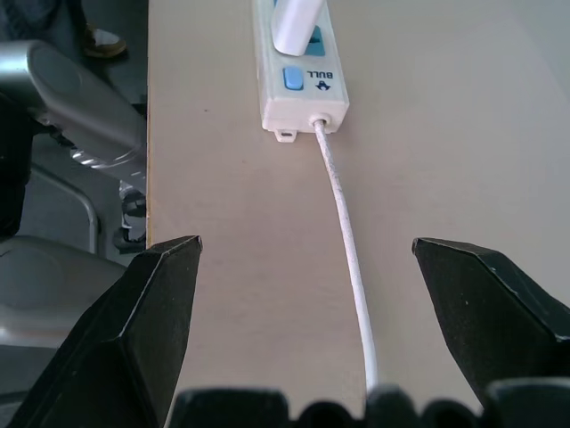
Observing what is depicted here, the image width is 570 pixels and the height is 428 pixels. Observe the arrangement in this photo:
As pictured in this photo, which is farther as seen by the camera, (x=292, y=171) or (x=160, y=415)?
(x=292, y=171)

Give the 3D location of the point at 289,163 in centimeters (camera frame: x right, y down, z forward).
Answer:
(0.6, -3.6, 25.5)

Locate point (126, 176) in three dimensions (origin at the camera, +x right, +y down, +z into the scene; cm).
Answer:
(-24.3, -5.9, 55.5)

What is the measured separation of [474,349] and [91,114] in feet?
1.478

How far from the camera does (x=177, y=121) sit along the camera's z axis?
25.1cm

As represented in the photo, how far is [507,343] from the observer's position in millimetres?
65

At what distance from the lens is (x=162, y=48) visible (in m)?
0.274

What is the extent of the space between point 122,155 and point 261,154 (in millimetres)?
322

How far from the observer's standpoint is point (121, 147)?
480 mm

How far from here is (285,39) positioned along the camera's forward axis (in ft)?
0.734

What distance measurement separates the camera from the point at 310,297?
8.43 inches

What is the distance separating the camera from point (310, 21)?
214 millimetres

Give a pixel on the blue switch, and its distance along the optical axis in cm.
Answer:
[295, 78], 22.3 cm

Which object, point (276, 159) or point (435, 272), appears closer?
point (435, 272)

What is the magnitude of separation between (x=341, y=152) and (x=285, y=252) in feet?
0.304

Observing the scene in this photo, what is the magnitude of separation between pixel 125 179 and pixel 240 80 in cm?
37.0

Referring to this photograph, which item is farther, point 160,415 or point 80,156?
point 80,156

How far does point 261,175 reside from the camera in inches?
9.74
